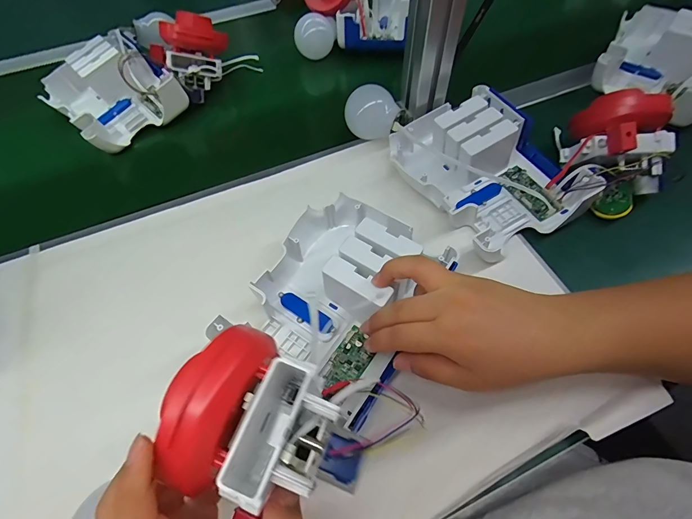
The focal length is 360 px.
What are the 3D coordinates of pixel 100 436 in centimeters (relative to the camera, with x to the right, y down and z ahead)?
(-22.7, 16.4, 33.2)

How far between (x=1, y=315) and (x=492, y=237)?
0.488 meters

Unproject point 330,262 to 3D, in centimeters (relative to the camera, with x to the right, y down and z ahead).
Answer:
(-1.3, 0.2, 29.5)

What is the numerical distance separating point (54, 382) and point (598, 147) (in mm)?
567

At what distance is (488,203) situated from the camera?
382 millimetres

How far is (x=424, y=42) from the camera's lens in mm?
364

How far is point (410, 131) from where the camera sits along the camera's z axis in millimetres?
414

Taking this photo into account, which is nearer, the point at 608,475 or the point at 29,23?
the point at 608,475

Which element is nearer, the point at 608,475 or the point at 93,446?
the point at 608,475

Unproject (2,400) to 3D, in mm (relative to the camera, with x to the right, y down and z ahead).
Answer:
(-297, 122, 311)

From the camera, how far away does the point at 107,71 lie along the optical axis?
19.37 inches

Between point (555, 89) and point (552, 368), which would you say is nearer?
point (552, 368)

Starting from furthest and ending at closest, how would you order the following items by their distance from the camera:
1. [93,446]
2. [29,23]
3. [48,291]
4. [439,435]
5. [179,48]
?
[29,23], [179,48], [48,291], [93,446], [439,435]

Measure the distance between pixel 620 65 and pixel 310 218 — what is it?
18.51 inches

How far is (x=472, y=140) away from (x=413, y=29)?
0.131 metres

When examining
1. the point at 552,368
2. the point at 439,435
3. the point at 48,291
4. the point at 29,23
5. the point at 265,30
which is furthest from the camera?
the point at 29,23

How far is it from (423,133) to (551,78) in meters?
0.257

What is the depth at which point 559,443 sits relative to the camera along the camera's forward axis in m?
0.268

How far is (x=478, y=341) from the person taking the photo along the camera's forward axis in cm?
22.2

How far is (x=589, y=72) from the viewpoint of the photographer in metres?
0.498

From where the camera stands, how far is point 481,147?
14.27 inches

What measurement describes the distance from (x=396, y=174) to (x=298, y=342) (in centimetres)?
22.3

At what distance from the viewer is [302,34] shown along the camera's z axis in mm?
540
